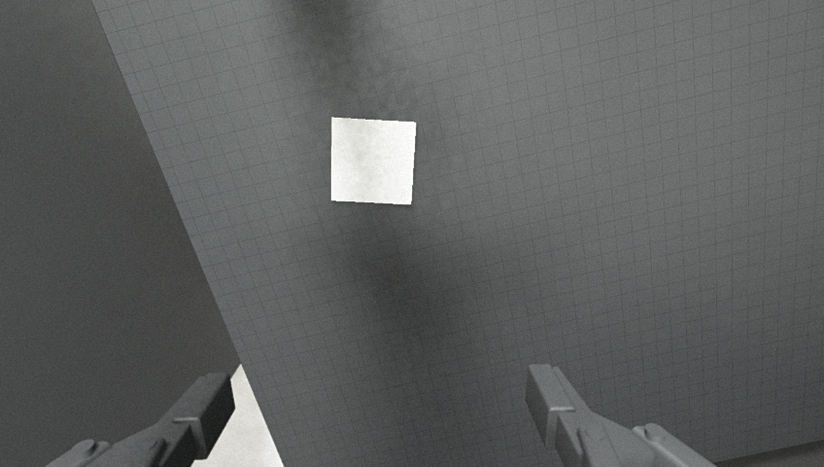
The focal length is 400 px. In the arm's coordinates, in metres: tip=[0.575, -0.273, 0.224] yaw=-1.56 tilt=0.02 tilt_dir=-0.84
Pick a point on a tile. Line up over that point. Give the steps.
Tile: pixel (372, 161)
Spot straight below the gripper: (392, 206)
Offset right in the image ≈ -0.018 m
Offset up in the image ≈ 0.045 m
Image right, in the arm's axes = (cos(yaw), sin(yaw)) = (cos(-1.56), sin(-1.56)) = (0.011, -1.000)
Image up, in the arm's axes = (-sin(yaw), cos(yaw)) = (1.000, 0.011)
Move = offset right × image right + offset up × image up = -0.018 × (0.011, -1.000) + 0.045 × (1.000, 0.011) = (0.045, 0.018) m
Target = tip + move = (0.575, -0.273) + (0.045, 0.018) = (0.620, -0.255) m
Distance to move = √(0.045² + 0.018²) = 0.048 m
Lined up before the move (within 0.02 m)? 0.048 ≥ 0.02, so no
